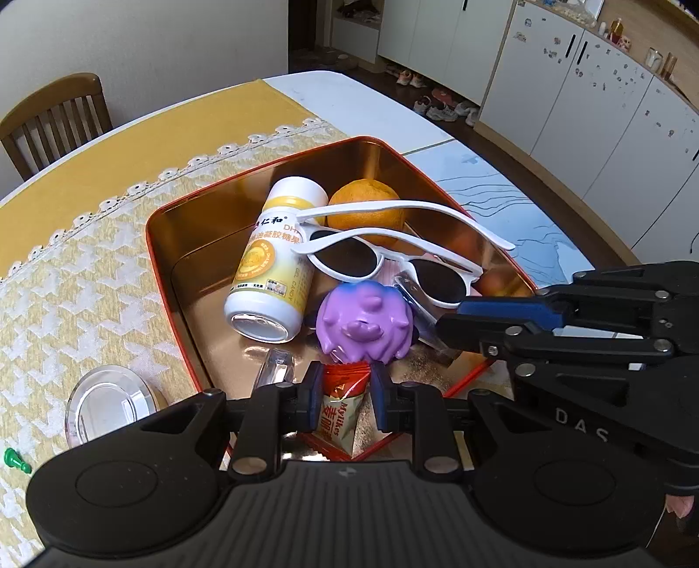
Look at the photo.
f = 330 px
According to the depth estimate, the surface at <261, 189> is 222 mm from the camera.
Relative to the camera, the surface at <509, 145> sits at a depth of 1651 mm.
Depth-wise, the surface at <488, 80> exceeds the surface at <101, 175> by 1216 mm.
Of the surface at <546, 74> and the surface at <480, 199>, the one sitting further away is the surface at <546, 74>.
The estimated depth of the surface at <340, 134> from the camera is 339 mm.
